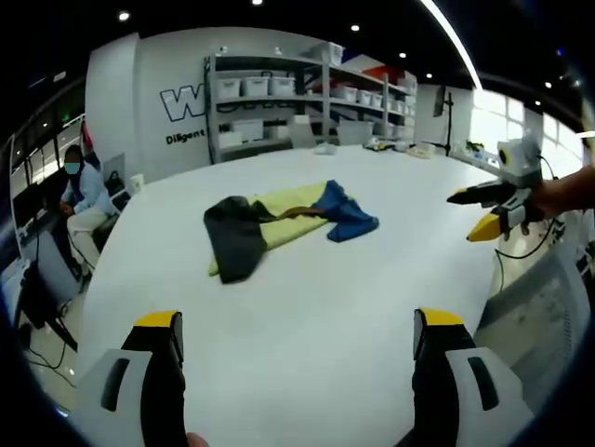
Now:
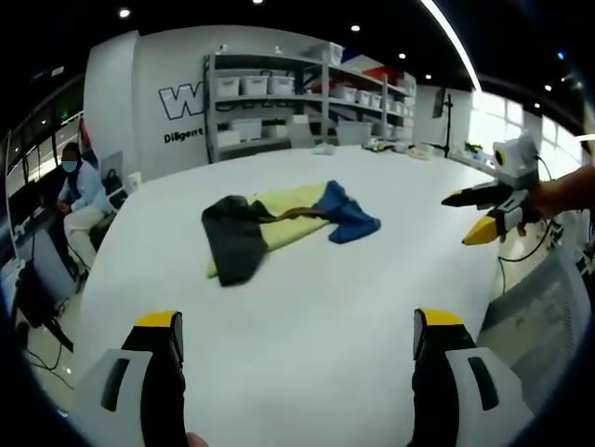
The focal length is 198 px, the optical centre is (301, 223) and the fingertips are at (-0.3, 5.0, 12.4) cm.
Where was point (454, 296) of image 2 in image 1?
[454, 295]
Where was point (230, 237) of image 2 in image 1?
[231, 236]
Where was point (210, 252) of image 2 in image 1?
[212, 251]
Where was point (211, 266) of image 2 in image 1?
[212, 265]
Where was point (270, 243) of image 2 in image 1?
[269, 242]
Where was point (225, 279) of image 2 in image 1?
[226, 277]
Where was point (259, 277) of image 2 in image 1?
[259, 275]
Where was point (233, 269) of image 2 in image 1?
[234, 267]
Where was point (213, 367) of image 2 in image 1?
[212, 363]
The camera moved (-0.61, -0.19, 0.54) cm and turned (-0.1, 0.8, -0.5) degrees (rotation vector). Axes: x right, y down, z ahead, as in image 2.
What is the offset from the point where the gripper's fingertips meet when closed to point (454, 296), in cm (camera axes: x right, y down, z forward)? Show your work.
Same point in image 1: (454, 295)
Lens distortion: too large to triangulate
Estimated depth ≈ 21.8 cm
Right of the camera ≈ 23.2 cm
Down from the camera ≈ 11.2 cm
Offset = (right, down, depth) − fingertips = (23.2, 11.2, 21.8) − (-0.3, 5.0, 12.4) = (23.5, 6.2, 9.4) cm
Would the fingertips close on that exact spot? no
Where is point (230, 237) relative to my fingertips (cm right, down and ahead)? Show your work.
Same point in image 1: (231, 236)
Lens distortion: small
With the camera's turn undone = (231, 236) rotated by (0.1, -0.8, 0.5) degrees = (228, 235)
Shift in x = 228 − 230 = -2 px, too small to triangulate
Estimated depth ≈ 34.2 cm
Right of the camera ≈ -12.9 cm
Down from the camera ≈ 2.5 cm
Offset = (right, down, depth) − fingertips = (-12.9, 2.5, 34.2) − (-0.3, 5.0, 12.4) = (-12.6, -2.5, 21.8) cm
Would the fingertips close on that exact spot? no
